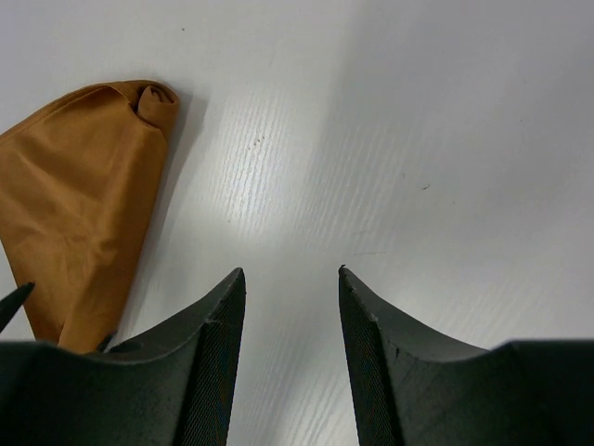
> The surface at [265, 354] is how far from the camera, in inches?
About 11 inches.
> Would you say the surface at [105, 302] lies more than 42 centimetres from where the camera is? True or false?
False
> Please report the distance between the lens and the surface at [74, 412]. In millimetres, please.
That's 40 millimetres.
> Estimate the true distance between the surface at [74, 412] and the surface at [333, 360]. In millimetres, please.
About 233 millimetres, straight-line.
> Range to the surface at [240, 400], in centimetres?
30 centimetres or so.
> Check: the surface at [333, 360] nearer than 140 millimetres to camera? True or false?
False
